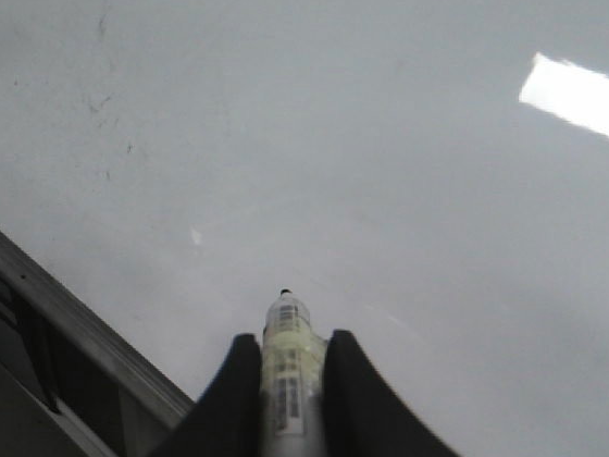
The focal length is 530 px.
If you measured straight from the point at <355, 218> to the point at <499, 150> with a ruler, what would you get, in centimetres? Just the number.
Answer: 7.5
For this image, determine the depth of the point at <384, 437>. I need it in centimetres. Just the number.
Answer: 7.5
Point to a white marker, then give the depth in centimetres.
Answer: <289, 371>, 10.3 cm
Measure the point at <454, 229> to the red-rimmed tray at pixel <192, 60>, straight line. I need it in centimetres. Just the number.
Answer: Can't see any red-rimmed tray.
